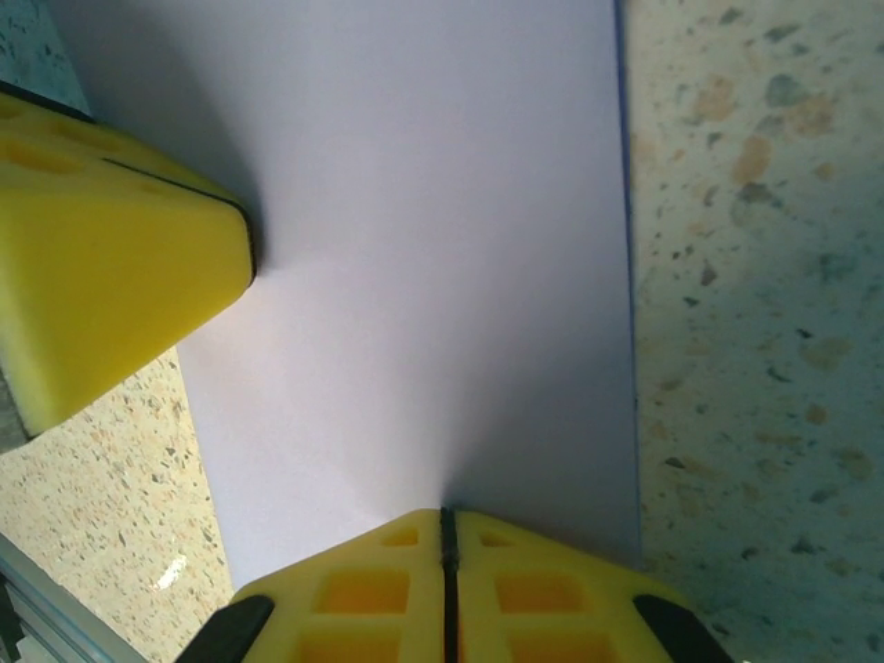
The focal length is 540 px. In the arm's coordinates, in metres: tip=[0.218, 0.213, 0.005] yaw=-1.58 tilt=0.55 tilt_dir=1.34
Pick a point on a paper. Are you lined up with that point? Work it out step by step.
Paper: at (424, 351)
Where the gripper would land: (454, 535)
Gap right in the image ≈ -0.004 m
Gap up in the image ≈ 0.034 m
Image right, in the arm's axes = (cos(yaw), sin(yaw)) = (cos(-1.58), sin(-1.58)) = (-0.009, -1.000)
Image up, in the arm's axes = (-sin(yaw), cos(yaw)) = (1.000, -0.009)
Move = gap right × image right + gap up × image up = -0.004 × (-0.009, -1.000) + 0.034 × (1.000, -0.009) = (0.034, 0.004) m
Target = tip + move = (0.218, 0.213) + (0.034, 0.004) = (0.252, 0.217) m
Length of the move = √(0.034² + 0.004²) = 0.034 m
Lined up (within 0.02 m)? 0.034 ≥ 0.02, so no
